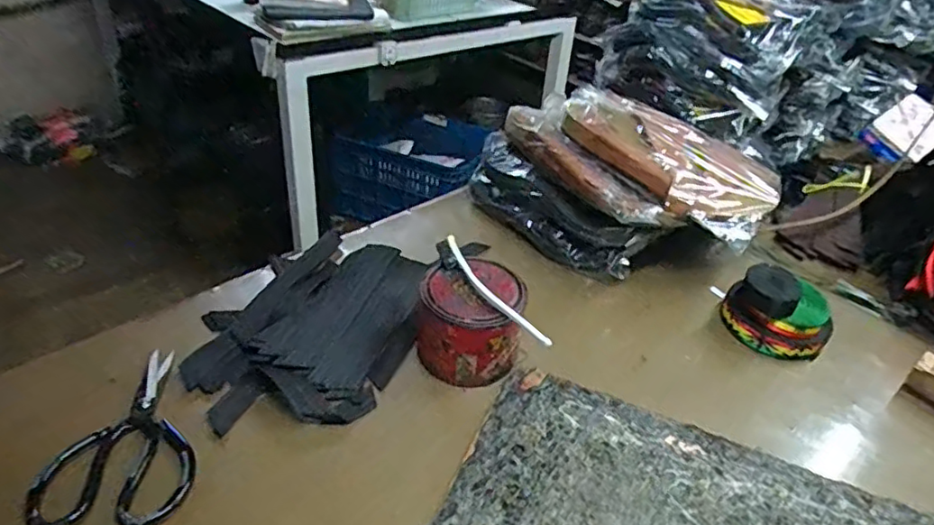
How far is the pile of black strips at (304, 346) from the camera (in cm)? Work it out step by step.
Edges: (207, 416), (429, 267)
Real size ≈ 28.7 cm
Size in the image = sqrt((429 - 207)^2 + (416 - 267)^2) = 267 px
Focal length ≈ 600 px
Depth = focal length * real size / size in the image = 600 * 28.7 / 267 = 64.5 cm
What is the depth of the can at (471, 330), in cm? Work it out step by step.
Edges: (471, 258), (471, 388)
Real size ≈ 13.2 cm
Size in the image = 388 - 258 = 130 px
Depth = focal length * real size / size in the image = 600 * 13.2 / 130 = 60.9 cm
